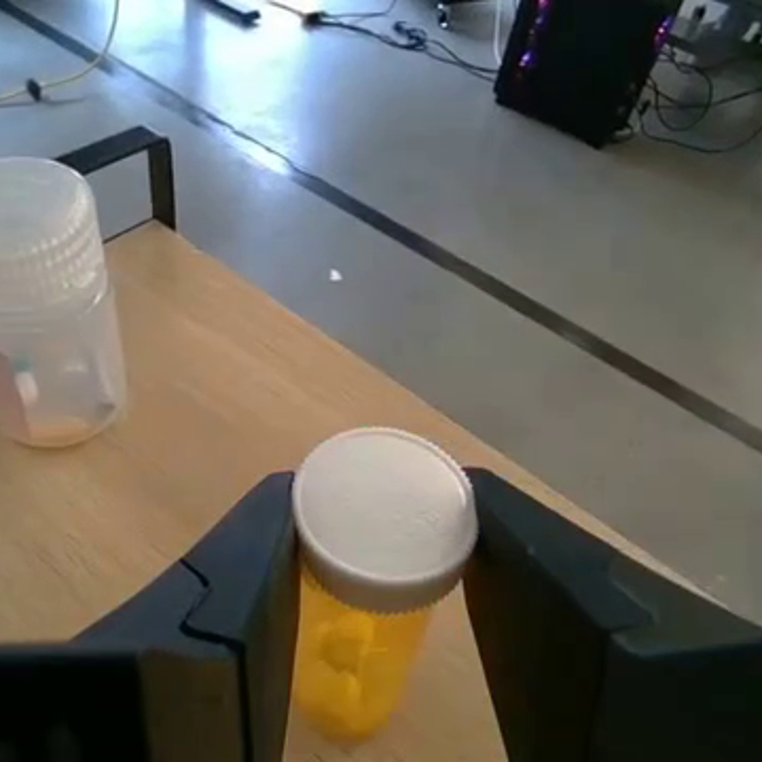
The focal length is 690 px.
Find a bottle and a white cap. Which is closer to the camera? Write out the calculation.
Bottle: pixel (11, 214), depth ≈ 13.0 cm
White cap: pixel (382, 494), depth ≈ 9.6 cm
Compare the depths: 9.6 < 13.0
Closer: white cap
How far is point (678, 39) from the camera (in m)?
2.487
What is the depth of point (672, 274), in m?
1.949
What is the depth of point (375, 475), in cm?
9.8
